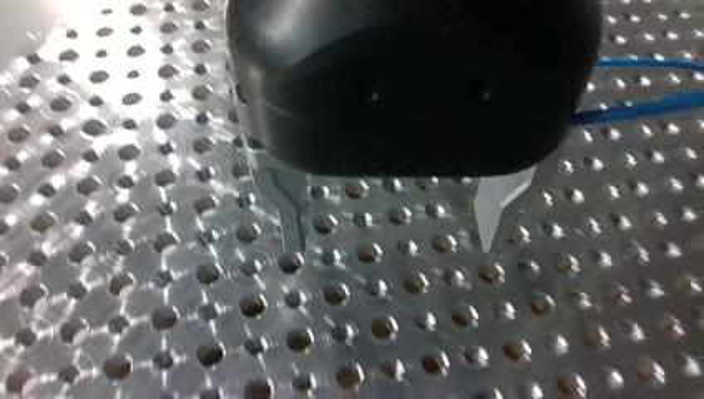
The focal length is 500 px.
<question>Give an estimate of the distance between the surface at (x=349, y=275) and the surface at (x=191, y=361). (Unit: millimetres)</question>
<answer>Close to 59 mm.</answer>
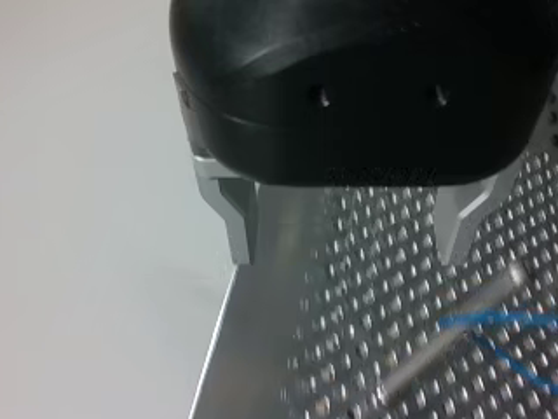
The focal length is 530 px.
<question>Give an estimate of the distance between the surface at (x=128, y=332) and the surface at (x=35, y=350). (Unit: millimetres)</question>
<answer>Close to 50 mm.</answer>
